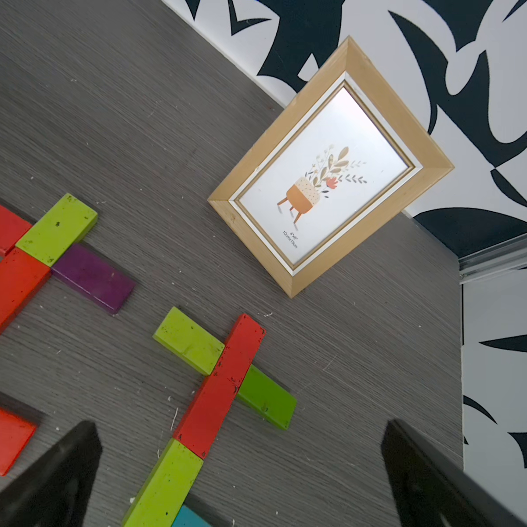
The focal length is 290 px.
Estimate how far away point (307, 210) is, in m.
0.308
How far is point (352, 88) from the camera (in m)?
0.263
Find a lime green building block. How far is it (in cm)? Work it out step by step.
Pixel: (158, 502)
Edges: (146, 481), (183, 503)
Apparent span = √((183 − 146)² + (503 − 481)²) = 43 px
True span ≈ 3.2 cm
Distance from the camera = focal length × true span ÷ apparent span = 290 × 3.2 ÷ 43 = 21.6 cm
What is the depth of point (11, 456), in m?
0.189
